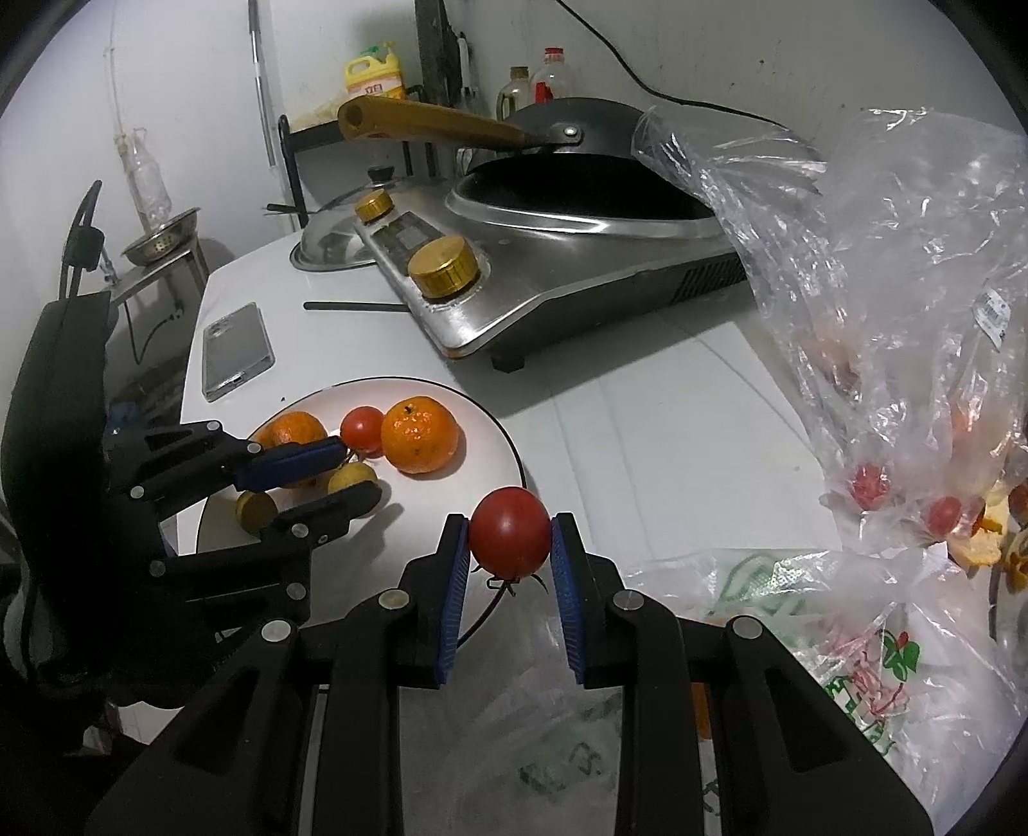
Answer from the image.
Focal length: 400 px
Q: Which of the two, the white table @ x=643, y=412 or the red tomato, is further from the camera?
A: white table
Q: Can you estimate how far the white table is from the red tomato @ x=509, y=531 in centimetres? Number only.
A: 16.5
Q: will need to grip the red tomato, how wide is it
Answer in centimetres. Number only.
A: 2.4
